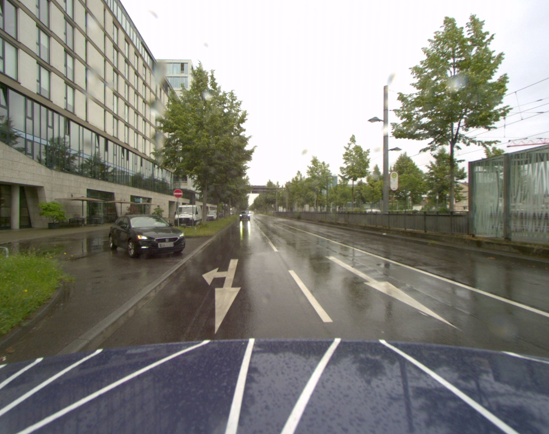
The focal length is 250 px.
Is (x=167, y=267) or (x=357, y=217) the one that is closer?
(x=167, y=267)

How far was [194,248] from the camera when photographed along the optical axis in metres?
10.8

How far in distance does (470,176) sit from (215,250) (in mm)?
9707

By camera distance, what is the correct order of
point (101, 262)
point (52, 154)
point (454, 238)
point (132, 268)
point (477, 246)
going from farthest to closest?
1. point (52, 154)
2. point (454, 238)
3. point (477, 246)
4. point (101, 262)
5. point (132, 268)

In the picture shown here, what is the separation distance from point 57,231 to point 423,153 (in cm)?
2374

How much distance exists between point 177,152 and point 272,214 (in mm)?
57813

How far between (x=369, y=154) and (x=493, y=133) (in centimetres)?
1045

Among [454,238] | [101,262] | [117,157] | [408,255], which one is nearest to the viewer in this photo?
[101,262]

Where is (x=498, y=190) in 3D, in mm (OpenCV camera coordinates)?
(7757, -929, 9642)

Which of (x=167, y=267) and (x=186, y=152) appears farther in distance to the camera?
(x=186, y=152)

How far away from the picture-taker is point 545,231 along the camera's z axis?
24.4 ft

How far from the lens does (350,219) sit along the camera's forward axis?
65.4ft

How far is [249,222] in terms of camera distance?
45.2 meters

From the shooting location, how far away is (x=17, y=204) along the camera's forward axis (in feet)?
56.4

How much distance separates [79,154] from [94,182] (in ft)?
10.7

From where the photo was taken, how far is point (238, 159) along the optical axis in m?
19.0

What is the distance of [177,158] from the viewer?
62.5 ft

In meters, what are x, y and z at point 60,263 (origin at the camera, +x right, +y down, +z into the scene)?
(-4.41, 0.95, 4.85)

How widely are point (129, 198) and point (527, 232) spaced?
122ft

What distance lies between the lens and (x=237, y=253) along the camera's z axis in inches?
376

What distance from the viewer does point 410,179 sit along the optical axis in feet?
102

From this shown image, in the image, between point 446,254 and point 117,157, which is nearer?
point 446,254

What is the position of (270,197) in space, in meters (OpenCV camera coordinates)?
(-1.80, -5.89, 77.73)
